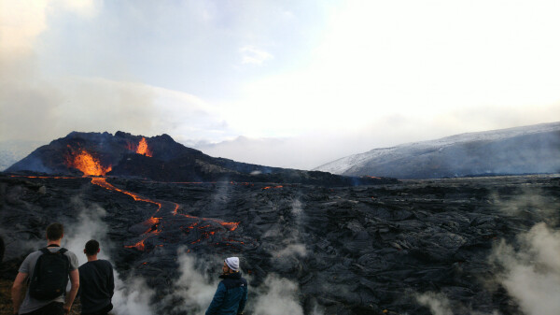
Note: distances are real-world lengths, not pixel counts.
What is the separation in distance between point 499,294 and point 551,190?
2006 centimetres

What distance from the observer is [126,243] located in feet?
57.7

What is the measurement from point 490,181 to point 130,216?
54851mm

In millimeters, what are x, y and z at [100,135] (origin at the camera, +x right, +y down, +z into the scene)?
(-52324, -6524, 75750)

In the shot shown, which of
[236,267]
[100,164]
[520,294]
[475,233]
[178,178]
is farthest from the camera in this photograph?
[100,164]

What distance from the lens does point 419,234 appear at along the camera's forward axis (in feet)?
54.5

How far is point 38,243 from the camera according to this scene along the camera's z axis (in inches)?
546

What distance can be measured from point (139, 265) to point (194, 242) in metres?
3.93

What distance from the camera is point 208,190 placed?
3481 centimetres

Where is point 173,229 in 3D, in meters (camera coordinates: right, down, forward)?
(-8.11, 5.46, 19.75)

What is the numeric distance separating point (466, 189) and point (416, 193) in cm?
487

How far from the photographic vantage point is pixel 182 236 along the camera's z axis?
18703 millimetres

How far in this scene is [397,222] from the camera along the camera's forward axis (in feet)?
63.3

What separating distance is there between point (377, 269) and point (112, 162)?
75.5 m

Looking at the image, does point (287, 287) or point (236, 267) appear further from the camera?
point (287, 287)

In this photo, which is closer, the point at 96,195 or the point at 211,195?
the point at 96,195

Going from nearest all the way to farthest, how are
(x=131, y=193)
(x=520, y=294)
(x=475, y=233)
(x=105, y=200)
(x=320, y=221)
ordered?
(x=520, y=294)
(x=475, y=233)
(x=320, y=221)
(x=105, y=200)
(x=131, y=193)

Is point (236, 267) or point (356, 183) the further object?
point (356, 183)

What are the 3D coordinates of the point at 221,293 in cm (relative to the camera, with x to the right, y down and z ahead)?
(-100, 233, 447)

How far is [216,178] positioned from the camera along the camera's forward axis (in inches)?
2047

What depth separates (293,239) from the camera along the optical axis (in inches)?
701

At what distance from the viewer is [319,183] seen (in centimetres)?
5569

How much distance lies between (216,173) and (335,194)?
2879 centimetres
